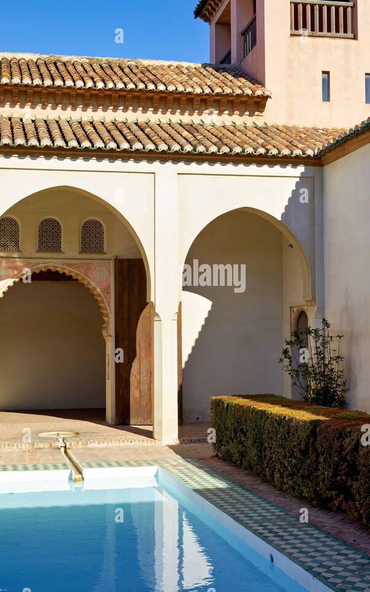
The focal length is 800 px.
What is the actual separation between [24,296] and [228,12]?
790 cm

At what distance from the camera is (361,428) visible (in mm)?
7330

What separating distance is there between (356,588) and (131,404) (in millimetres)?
9081

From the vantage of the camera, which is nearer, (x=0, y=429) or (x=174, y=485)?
(x=174, y=485)

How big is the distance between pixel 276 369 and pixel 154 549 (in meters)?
7.87

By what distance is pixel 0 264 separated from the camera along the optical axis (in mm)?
14023

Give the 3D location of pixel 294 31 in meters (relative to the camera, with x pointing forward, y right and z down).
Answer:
(15.07, 2.08, -5.01)

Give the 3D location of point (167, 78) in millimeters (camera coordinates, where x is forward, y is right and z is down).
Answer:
(14949, -332, -4061)

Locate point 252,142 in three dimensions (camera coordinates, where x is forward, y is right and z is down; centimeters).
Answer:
(1312, 111, -253)

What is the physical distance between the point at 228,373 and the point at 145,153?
4.62 meters

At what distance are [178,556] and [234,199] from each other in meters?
6.86

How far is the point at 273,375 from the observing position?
49.3 feet

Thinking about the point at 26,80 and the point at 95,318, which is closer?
the point at 26,80

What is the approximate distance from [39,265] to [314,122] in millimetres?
5867

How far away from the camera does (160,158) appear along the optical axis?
12530mm

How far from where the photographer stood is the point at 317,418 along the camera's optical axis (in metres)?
8.36

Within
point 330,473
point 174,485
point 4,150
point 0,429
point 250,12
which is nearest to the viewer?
point 330,473

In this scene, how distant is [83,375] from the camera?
1837 cm

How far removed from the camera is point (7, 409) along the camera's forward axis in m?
17.7

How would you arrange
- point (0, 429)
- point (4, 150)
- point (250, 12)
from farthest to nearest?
point (250, 12) → point (0, 429) → point (4, 150)

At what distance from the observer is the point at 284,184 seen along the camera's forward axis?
12.9 metres

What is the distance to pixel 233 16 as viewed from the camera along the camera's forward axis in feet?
56.0

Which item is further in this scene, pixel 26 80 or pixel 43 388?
pixel 43 388
